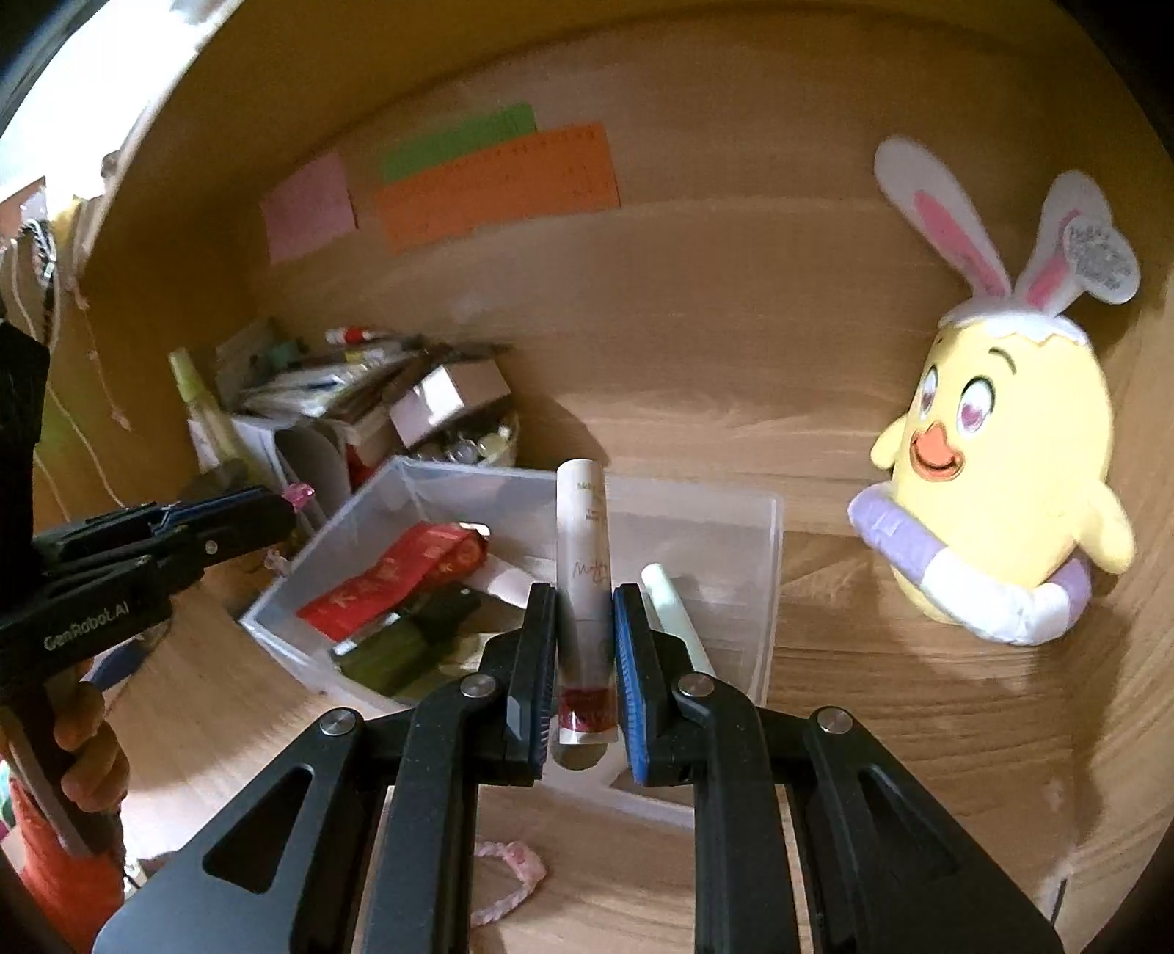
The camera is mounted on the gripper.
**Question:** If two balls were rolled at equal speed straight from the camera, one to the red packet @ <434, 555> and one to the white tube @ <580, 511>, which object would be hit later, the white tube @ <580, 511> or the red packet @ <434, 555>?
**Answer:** the red packet

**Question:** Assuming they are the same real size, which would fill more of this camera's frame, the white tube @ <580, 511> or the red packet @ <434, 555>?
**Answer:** the white tube

